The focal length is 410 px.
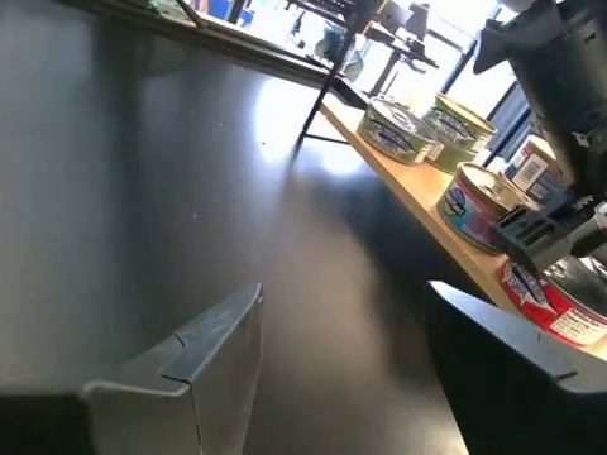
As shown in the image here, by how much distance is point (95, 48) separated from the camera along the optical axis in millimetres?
428

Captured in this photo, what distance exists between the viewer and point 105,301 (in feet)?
0.672

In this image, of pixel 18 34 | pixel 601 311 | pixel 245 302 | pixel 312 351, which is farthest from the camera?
pixel 18 34

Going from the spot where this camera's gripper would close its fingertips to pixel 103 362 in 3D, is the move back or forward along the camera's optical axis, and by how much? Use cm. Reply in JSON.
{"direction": "forward", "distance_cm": 7.2}

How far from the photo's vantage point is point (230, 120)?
44.0 cm

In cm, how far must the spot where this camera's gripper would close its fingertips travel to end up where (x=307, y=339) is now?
14.6

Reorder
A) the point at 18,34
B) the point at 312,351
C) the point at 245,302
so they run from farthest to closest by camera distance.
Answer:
the point at 18,34
the point at 312,351
the point at 245,302

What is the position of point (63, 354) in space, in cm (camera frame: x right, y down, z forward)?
(-10.2, 5.4, 17.6)

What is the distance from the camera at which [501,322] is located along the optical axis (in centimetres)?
7.8

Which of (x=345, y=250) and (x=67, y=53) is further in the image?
(x=67, y=53)

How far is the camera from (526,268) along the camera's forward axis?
0.282 meters

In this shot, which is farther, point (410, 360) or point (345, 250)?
point (345, 250)

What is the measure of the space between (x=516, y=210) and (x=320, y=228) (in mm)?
155

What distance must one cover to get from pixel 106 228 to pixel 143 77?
246 millimetres

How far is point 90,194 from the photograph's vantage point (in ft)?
0.847

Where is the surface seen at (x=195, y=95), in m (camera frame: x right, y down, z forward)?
(-0.118, -0.144, 0.451)

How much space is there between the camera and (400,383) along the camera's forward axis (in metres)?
0.252

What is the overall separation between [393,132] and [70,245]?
31.1cm

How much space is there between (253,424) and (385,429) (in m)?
0.076

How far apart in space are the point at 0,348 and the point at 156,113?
26.3 centimetres

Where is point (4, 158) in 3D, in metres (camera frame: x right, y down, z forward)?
(-0.180, -0.042, 0.249)

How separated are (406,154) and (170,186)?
24.3 cm

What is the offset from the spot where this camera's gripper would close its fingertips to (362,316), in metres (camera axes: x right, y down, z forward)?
(0.028, 0.043, 0.177)

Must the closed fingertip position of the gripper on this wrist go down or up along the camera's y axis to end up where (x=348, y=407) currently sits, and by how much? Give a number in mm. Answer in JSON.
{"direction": "down", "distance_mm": 79}

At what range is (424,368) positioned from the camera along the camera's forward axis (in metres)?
0.273

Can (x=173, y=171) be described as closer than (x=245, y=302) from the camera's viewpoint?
No

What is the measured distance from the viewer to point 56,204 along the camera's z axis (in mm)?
239
